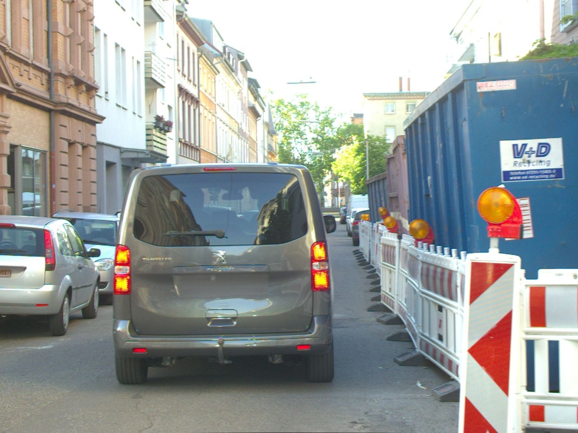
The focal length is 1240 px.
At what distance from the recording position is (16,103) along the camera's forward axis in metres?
26.3

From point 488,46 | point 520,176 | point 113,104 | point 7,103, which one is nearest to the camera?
point 520,176

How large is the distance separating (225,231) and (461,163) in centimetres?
207

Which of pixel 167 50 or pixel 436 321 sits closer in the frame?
pixel 436 321

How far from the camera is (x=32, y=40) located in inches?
1117

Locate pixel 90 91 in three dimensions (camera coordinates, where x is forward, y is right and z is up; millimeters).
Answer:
(33377, -5363, 3355)

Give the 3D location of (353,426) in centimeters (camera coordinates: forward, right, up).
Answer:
(860, 45, -145)

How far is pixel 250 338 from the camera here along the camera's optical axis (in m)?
9.72

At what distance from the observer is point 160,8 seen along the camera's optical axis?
1905 inches

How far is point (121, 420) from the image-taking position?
8771 millimetres

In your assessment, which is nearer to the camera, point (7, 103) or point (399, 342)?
point (399, 342)

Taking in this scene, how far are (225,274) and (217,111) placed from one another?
211ft

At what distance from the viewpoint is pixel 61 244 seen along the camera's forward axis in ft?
50.3

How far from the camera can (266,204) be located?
9.80 metres

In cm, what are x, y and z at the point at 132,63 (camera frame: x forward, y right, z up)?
(4202, -534, 518)

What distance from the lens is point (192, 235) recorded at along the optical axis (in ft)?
32.3

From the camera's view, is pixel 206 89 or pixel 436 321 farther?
pixel 206 89

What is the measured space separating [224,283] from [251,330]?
1.40 ft

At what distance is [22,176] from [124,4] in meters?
13.7

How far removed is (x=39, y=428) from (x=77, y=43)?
2448 centimetres

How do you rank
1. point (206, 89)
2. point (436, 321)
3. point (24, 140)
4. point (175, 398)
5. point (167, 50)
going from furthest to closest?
1. point (206, 89)
2. point (167, 50)
3. point (24, 140)
4. point (436, 321)
5. point (175, 398)

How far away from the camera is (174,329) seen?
9.74m

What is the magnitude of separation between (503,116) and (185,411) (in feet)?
10.3
